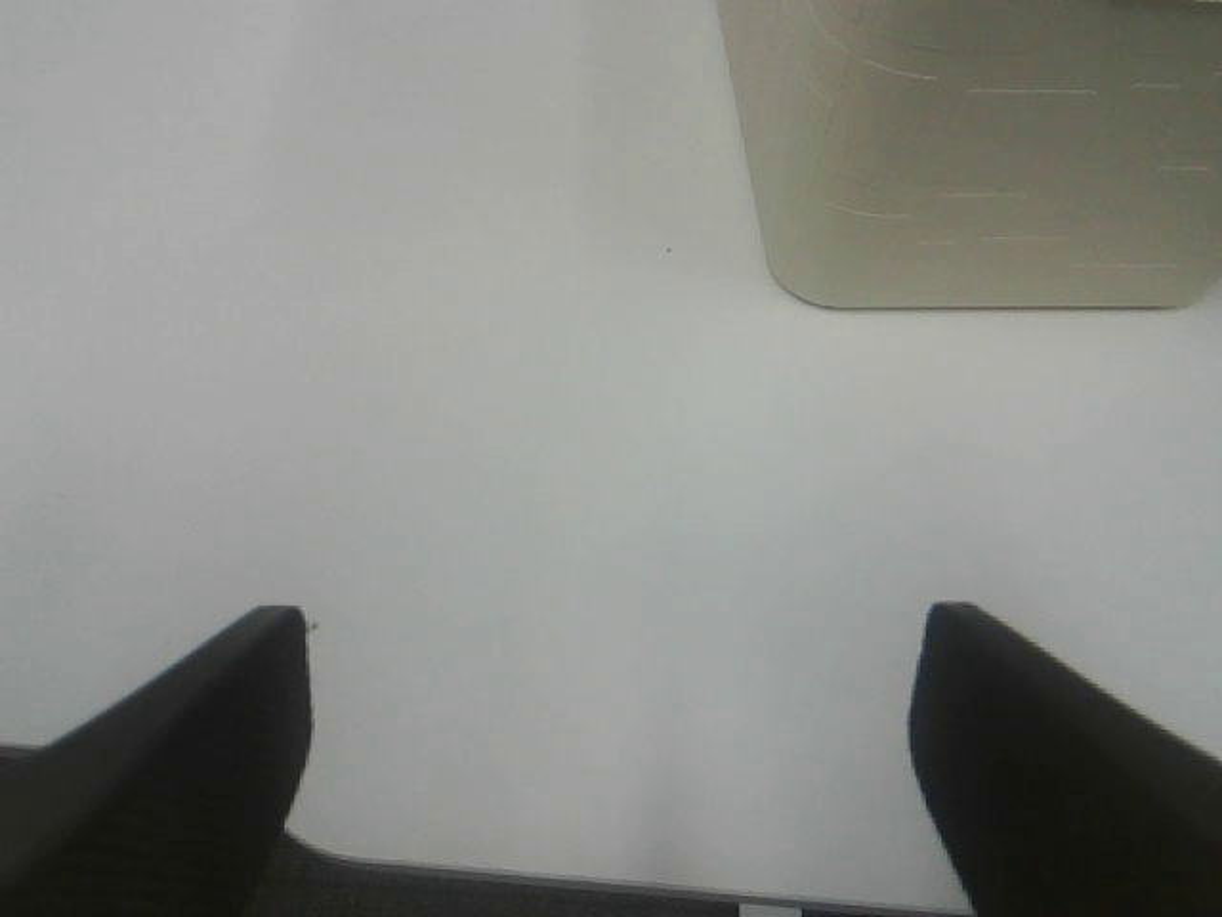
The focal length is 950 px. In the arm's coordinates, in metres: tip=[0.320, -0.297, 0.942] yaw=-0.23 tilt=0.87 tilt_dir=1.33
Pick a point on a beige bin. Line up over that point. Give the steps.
Beige bin: pixel (974, 172)
Where the gripper would land: (588, 842)
Gap right in the image ≈ 0.129 m
Gap up in the image ≈ 0.202 m
Image right, in the arm's axes = (cos(yaw), sin(yaw)) = (cos(-0.23), sin(-0.23)) = (0.974, -0.228)
Image up, in the arm's axes = (-sin(yaw), cos(yaw)) = (0.228, 0.974)
Move = gap right · image right + gap up · image up = 0.129 · (0.974, -0.228) + 0.202 · (0.228, 0.974) = (0.172, 0.167) m
Goal = tip + move = (0.320, -0.297) + (0.172, 0.167) = (0.492, -0.130) m
Length of the move = √(0.172² + 0.167²) = 0.240 m
Already lined up (within 0.02 m)? 0.240 ≥ 0.02, so no
